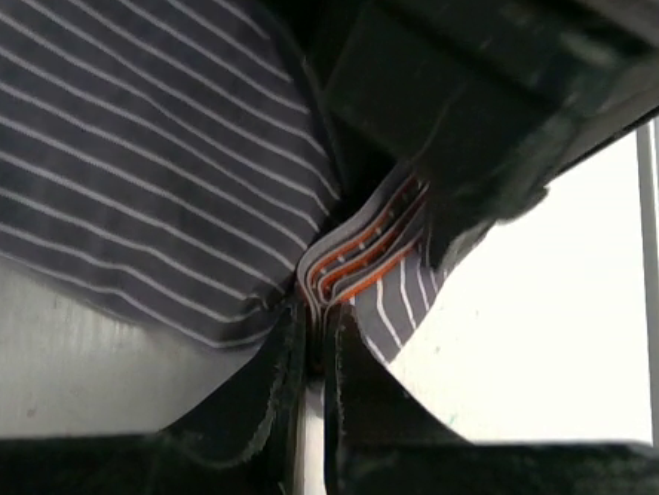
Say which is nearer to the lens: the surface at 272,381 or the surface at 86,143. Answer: the surface at 272,381
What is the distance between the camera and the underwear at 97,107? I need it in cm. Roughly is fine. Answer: 12 cm
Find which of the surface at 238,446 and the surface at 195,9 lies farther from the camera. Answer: the surface at 195,9
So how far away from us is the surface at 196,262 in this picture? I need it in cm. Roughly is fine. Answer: 14 cm
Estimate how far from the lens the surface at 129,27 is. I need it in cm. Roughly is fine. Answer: 13 cm
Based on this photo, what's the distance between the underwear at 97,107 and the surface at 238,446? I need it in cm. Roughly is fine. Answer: 9 cm
